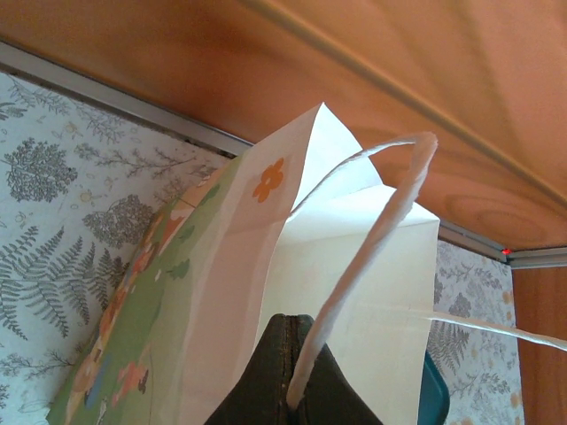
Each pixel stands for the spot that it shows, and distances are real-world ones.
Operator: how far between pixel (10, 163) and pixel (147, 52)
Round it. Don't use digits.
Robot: seventeen centimetres
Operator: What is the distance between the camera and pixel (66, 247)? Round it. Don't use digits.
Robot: thirty-three centimetres
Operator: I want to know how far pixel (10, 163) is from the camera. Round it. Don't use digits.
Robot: thirty-one centimetres
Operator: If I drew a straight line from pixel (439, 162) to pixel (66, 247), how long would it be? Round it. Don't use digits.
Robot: forty-eight centimetres
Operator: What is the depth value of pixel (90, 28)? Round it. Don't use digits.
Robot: thirty-two centimetres
